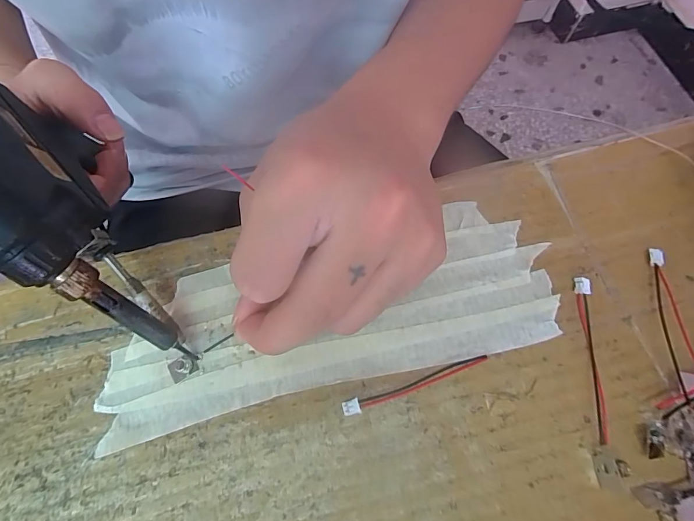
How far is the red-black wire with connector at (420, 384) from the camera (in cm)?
15.8
